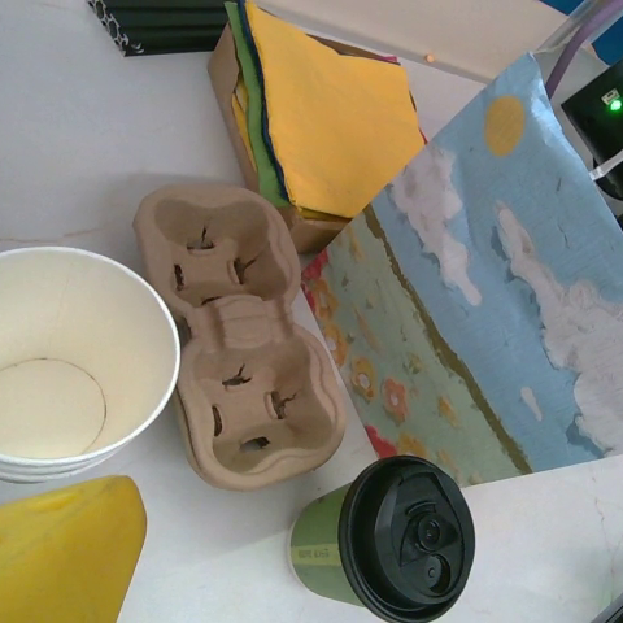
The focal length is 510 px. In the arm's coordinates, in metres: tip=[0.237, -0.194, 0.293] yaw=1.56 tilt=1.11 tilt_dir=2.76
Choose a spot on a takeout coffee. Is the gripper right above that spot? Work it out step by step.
Takeout coffee: at (388, 537)
Where the gripper would land: (115, 578)
Error right in the image ≈ 0.107 m
Error up in the image ≈ 0.016 m
Image right, in the arm's axes = (cos(yaw), sin(yaw)) = (cos(1.56), sin(1.56)) = (0.011, 1.000)
Image up, in the arm's axes = (-sin(yaw), cos(yaw)) = (-1.000, 0.011)
Move = error right × image right + error up × image up = 0.107 × (0.011, 1.000) + 0.016 × (-1.000, 0.011) = (-0.015, 0.107) m
New position = tip + move = (0.237, -0.194) + (-0.015, 0.107) = (0.222, -0.087) m
Length of the move = √((-0.015)² + 0.107²) = 0.108 m
Lined up (within 0.02 m)? 0.108 ≥ 0.02, so no
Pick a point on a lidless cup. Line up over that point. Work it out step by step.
Lidless cup: at (64, 365)
Where the gripper would land: (115, 578)
Error right in the image ≈ -0.059 m
Error up in the image ≈ 0.102 m
Image right, in the arm's axes = (cos(yaw), sin(yaw)) = (cos(1.56), sin(1.56)) = (0.011, 1.000)
Image up, in the arm's axes = (-sin(yaw), cos(yaw)) = (-1.000, 0.011)
Move = error right × image right + error up × image up = -0.059 × (0.011, 1.000) + 0.102 × (-1.000, 0.011) = (-0.103, -0.058) m
New position = tip + move = (0.237, -0.194) + (-0.103, -0.058) = (0.134, -0.252) m
Length of the move = √((-0.103)² + (-0.058)²) = 0.118 m
Already lined up (within 0.02 m)? 0.118 ≥ 0.02, so no
